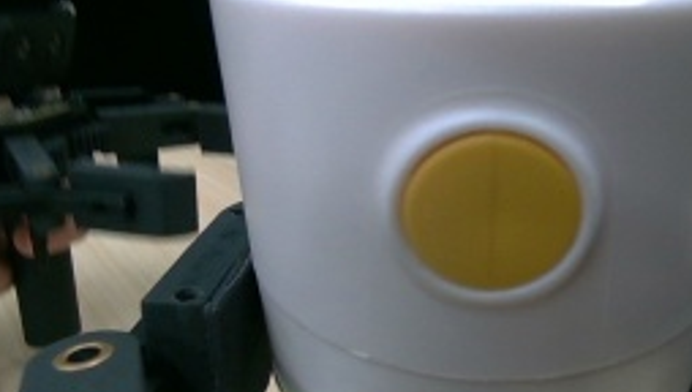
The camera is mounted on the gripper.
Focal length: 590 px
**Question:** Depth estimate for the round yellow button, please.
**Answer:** 50mm, roughly.

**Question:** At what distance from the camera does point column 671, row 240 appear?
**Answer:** Somewhere near 54mm.

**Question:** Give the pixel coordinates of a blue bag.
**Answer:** I don't see the blue bag anywhere in the frame.

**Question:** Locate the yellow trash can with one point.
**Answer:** I don't see any yellow trash can in this image.

